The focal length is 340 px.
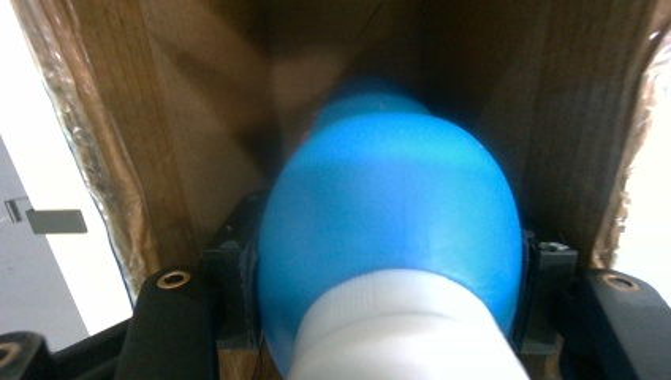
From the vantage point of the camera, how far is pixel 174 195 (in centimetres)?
8.6

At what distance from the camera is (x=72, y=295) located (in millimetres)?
306

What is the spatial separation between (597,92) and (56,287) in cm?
39.8

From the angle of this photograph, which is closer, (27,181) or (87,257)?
(27,181)

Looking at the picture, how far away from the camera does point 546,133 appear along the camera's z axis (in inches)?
3.37

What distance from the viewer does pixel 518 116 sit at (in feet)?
0.322

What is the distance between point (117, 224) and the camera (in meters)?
0.068

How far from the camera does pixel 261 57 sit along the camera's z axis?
0.183 meters

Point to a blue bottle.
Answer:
[388, 230]

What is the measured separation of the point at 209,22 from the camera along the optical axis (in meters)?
0.113

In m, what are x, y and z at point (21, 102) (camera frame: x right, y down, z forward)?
(-0.220, -0.062, 0.239)

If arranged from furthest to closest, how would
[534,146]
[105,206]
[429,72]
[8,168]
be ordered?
[8,168] → [429,72] → [534,146] → [105,206]

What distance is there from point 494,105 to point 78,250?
1.082 ft

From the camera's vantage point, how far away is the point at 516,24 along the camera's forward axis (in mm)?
96

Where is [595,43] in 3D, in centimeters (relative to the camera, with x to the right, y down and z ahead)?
(5.1, -2.9, 6.7)

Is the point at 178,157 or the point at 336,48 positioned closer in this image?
the point at 178,157

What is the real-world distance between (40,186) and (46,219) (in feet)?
0.096

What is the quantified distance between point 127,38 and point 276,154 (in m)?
0.136
